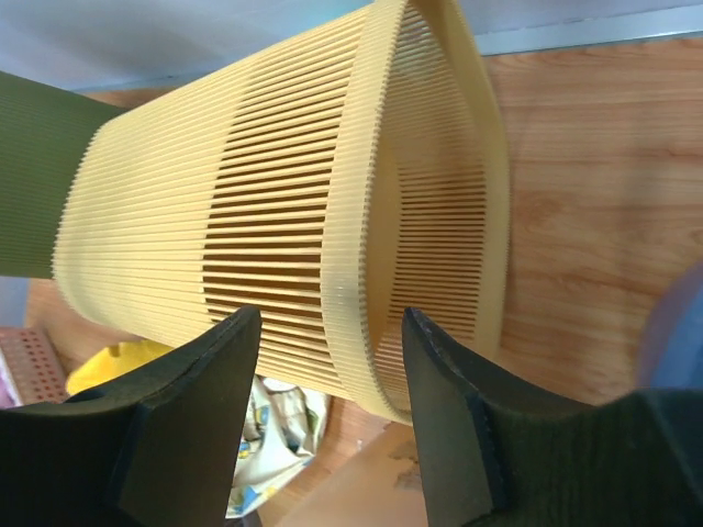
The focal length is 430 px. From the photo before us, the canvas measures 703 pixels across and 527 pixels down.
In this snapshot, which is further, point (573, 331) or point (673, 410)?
point (573, 331)

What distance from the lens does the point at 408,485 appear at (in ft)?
0.69

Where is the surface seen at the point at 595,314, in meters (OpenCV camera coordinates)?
(0.203, 0.044, 0.347)

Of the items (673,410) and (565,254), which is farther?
(565,254)

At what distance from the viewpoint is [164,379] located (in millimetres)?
83

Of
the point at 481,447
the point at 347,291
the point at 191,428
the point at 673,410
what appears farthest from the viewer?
the point at 347,291

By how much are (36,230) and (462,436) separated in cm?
54.0

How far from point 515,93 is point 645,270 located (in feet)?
0.61

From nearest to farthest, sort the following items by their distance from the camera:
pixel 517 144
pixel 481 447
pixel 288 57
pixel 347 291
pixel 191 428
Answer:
pixel 481 447
pixel 191 428
pixel 347 291
pixel 288 57
pixel 517 144

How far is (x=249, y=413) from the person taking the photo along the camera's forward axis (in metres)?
0.48

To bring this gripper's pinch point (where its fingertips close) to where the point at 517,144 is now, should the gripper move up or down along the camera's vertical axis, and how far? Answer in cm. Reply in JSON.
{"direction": "up", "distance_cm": 12.5}

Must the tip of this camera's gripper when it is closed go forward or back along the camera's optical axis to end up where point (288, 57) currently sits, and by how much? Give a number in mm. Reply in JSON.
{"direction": "forward", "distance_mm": 74}

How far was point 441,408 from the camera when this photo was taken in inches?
3.44

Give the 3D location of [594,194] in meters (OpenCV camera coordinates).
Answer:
(0.205, -0.055, 0.352)

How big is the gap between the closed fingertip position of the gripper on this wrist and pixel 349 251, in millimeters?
26

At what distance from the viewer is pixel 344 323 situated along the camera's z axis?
163 millimetres

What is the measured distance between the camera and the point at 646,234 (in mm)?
333

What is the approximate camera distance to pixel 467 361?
0.308 feet

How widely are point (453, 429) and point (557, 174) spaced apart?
0.35 meters

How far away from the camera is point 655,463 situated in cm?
3.2

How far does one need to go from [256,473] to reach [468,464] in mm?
444

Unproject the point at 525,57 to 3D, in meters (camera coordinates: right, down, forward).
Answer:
(0.161, -0.185, 0.384)

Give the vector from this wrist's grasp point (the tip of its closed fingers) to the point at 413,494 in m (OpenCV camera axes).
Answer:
(0.037, 0.092, 0.053)

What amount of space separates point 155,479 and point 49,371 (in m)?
0.80

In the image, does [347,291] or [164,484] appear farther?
[347,291]

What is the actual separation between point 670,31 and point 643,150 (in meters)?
0.09

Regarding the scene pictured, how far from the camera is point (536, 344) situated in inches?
14.52
